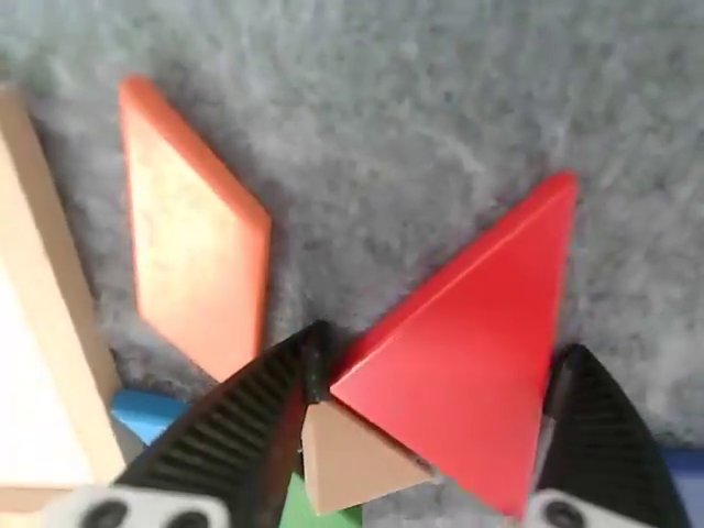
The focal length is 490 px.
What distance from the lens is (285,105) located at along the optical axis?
0.094m

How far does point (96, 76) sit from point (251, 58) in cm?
3.0

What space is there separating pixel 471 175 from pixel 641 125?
32 millimetres

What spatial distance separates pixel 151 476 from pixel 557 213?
0.276ft

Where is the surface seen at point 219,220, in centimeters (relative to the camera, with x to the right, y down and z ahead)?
(-2.8, -0.9, 9.7)

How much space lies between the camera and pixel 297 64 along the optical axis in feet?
0.296

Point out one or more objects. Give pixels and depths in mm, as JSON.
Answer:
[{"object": "red triangle", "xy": [473, 352], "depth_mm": 106}]

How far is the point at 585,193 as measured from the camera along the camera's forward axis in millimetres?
100

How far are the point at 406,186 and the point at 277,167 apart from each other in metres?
0.026

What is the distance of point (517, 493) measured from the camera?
12.5 cm

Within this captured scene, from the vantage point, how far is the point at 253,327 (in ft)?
0.359

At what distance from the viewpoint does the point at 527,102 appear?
0.301 feet

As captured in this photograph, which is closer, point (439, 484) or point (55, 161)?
point (55, 161)

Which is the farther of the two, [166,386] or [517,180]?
[166,386]

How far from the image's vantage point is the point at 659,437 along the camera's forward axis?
0.428ft

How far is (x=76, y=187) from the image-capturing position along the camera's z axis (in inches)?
4.04

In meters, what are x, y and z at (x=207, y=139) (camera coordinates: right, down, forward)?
(-0.030, -0.024, 0.097)

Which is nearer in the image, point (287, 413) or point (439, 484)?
point (287, 413)
